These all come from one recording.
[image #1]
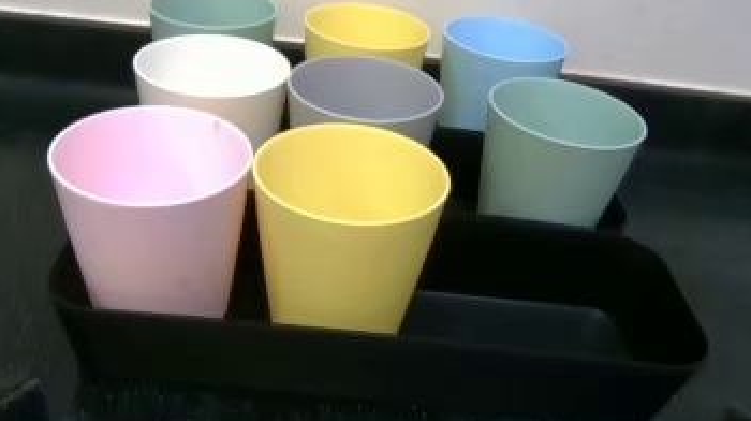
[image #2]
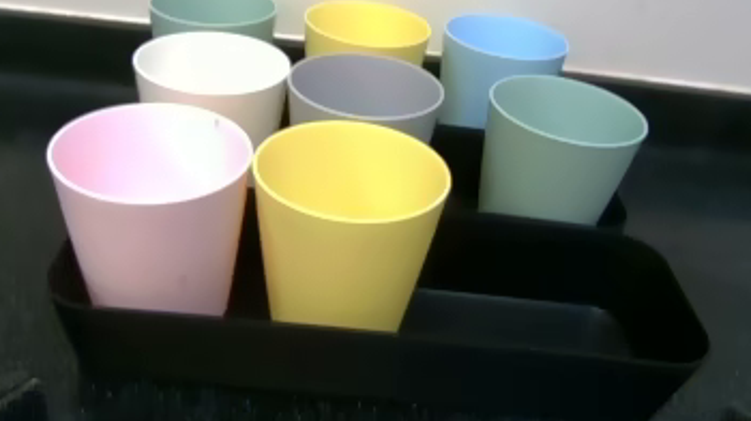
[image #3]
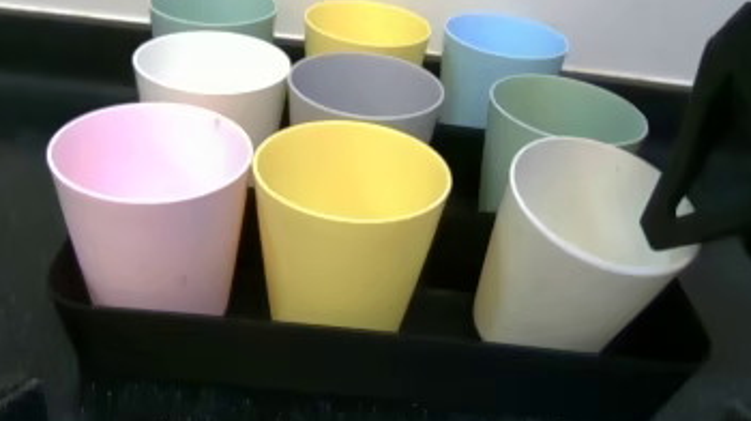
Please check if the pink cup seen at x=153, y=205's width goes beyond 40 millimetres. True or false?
true
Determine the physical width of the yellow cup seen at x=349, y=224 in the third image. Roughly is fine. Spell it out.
sixty-five millimetres
